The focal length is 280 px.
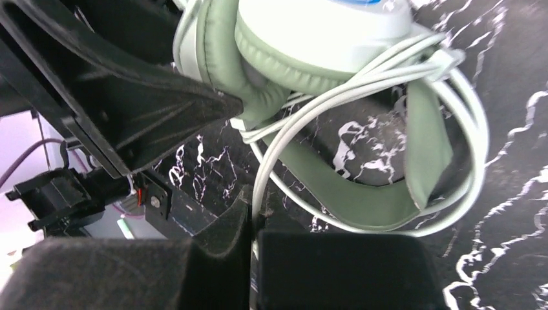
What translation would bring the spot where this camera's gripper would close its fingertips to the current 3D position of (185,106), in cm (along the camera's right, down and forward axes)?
(-4.2, -4.7, 0.9)

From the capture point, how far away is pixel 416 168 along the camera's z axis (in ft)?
0.525

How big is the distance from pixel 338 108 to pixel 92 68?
0.597 ft

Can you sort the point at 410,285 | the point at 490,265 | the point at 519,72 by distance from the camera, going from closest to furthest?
the point at 410,285
the point at 519,72
the point at 490,265

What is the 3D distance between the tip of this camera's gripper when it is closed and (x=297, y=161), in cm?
9.8

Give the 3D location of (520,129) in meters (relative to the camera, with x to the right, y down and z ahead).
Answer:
(0.163, -0.019, 0.183)

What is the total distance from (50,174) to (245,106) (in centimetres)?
34.1

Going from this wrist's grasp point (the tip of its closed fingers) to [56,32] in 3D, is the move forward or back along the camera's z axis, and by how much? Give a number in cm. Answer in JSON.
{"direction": "back", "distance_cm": 5.1}

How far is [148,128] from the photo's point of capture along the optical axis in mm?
154

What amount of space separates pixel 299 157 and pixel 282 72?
0.356ft

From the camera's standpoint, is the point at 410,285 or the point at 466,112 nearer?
the point at 410,285

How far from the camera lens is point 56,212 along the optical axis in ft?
1.176

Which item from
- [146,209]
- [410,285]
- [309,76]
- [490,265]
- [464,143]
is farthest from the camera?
[146,209]

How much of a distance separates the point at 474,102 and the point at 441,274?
165mm

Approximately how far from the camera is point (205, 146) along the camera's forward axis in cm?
35.0

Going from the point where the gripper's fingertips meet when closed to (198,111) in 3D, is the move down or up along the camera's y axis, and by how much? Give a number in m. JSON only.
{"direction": "up", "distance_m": 0.045}

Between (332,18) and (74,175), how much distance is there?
423 millimetres

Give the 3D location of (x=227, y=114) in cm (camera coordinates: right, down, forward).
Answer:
(-3.0, -2.7, 17.6)

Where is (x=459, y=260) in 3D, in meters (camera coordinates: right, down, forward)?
(0.157, 0.088, 0.236)

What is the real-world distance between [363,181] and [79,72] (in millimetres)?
222

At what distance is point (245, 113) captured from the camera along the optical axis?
0.197 meters

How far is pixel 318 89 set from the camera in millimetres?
150

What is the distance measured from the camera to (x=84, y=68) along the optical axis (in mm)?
121

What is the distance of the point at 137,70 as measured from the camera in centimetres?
12.8

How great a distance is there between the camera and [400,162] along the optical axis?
232 mm

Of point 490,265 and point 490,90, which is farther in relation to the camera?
point 490,265

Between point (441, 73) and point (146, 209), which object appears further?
point (146, 209)
